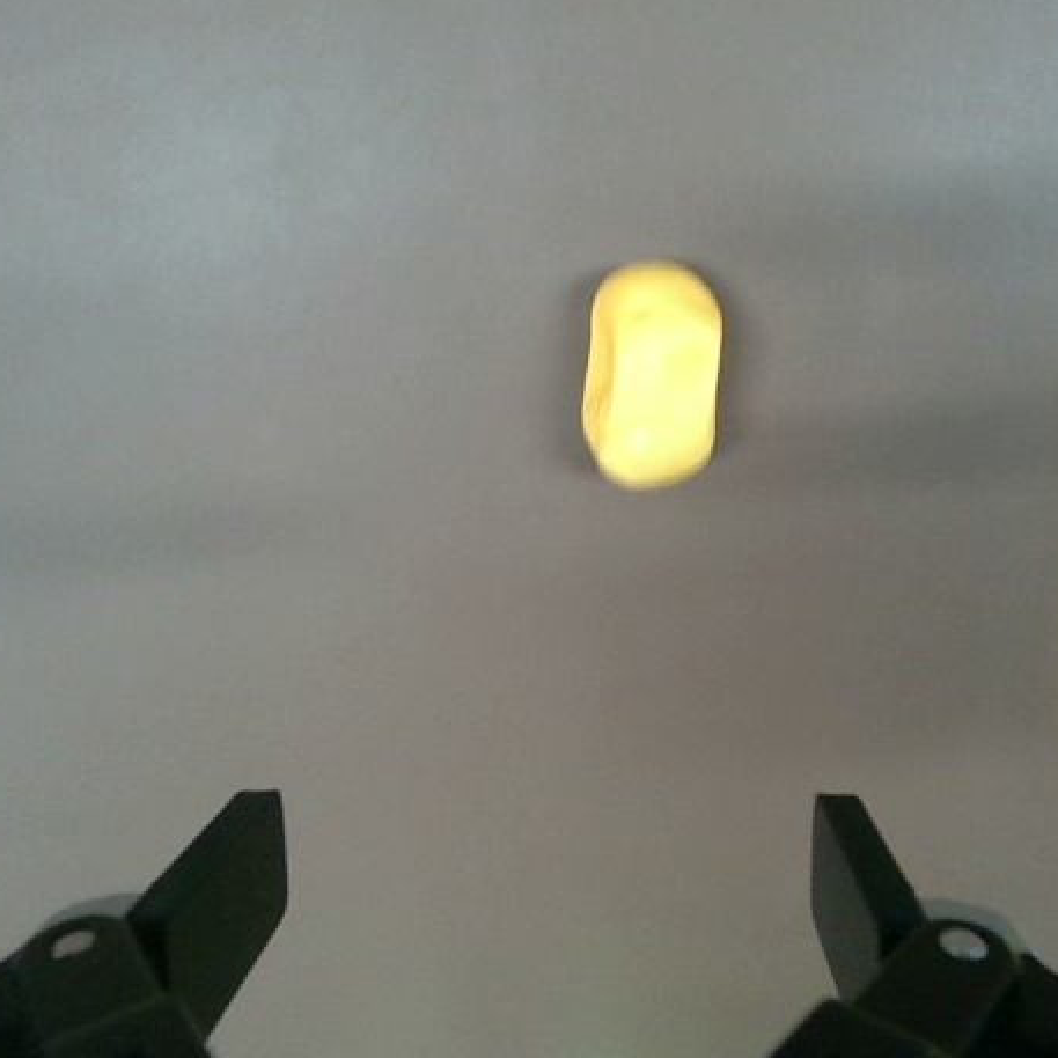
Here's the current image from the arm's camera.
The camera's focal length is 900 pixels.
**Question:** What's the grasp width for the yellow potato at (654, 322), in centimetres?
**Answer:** 5.0

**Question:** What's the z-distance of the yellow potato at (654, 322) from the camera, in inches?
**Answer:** 13.3

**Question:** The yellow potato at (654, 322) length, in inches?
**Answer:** 3.5

